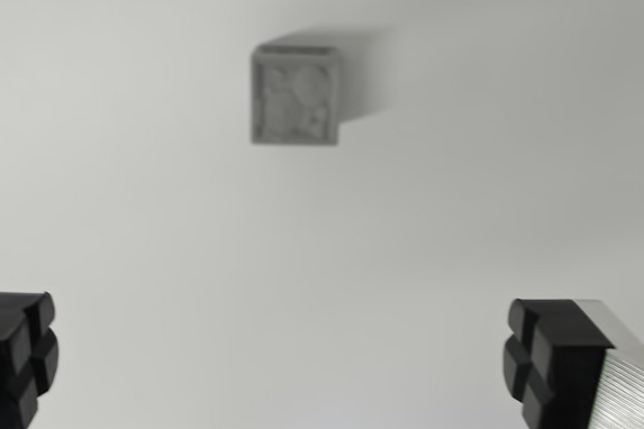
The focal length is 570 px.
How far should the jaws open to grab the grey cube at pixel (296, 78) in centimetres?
Around 5.0 cm.
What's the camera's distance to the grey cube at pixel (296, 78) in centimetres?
Around 33.3 cm.
